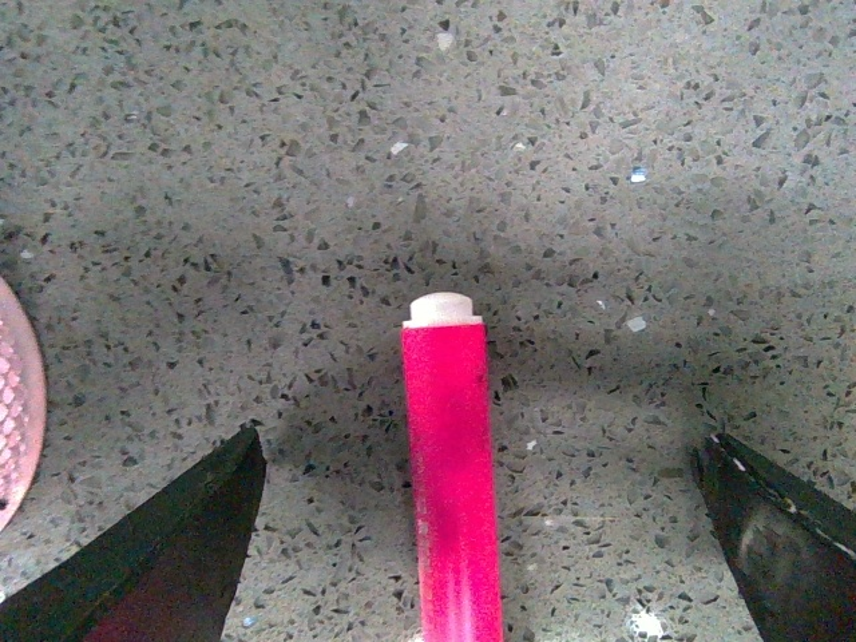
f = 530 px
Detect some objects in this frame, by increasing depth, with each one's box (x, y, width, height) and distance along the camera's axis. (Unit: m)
- pink marker: [401, 293, 102, 349], 0.095 m
- pink round object: [0, 278, 47, 253], 0.109 m

